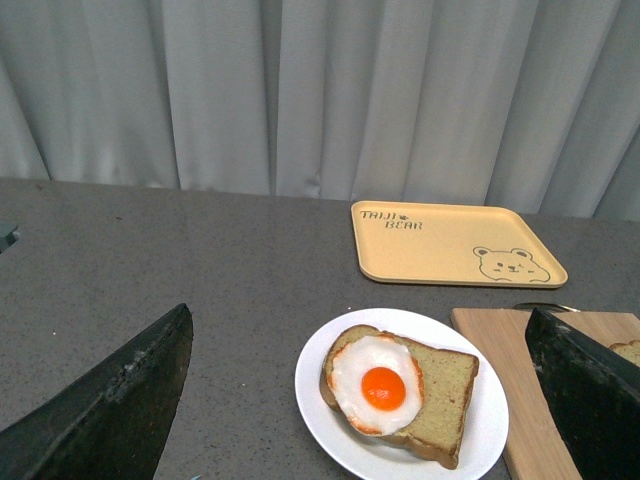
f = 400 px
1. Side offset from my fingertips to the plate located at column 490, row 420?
14.5 centimeters right
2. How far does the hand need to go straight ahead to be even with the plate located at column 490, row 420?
approx. 15.2 centimeters
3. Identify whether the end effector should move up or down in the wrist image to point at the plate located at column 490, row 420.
down
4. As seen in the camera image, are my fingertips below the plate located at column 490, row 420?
no
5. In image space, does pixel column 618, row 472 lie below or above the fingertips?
below
